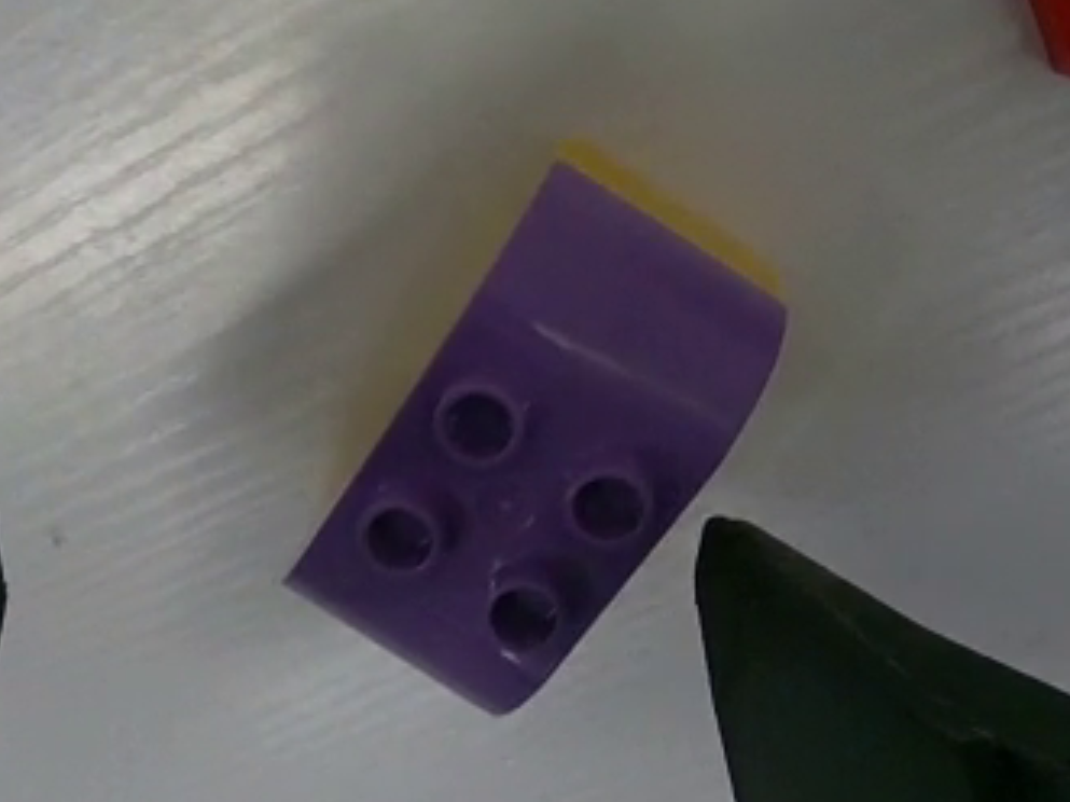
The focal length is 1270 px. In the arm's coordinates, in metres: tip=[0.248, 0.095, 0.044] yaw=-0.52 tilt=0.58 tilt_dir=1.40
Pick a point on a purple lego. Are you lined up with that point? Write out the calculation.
Purple lego: pixel (593, 389)
Where the gripper would land: (343, 551)
Error right in the picture ≈ 0.028 m
Error up in the picture ≈ 0.024 m
Picture right, in the arm's axes = (cos(yaw), sin(yaw)) = (cos(-0.52), sin(-0.52)) = (0.868, -0.497)
Picture up, in the arm's axes = (-sin(yaw), cos(yaw)) = (0.497, 0.868)
Move = error right × picture right + error up × picture up = 0.028 × (0.868, -0.497) + 0.024 × (0.497, 0.868) = (0.036, 0.007) m
Target = tip + move = (0.248, 0.095) + (0.036, 0.007) = (0.284, 0.102) m
Distance to move = √(0.036² + 0.007²) = 0.037 m
Lined up (within 0.02 m)? 0.037 ≥ 0.02, so no
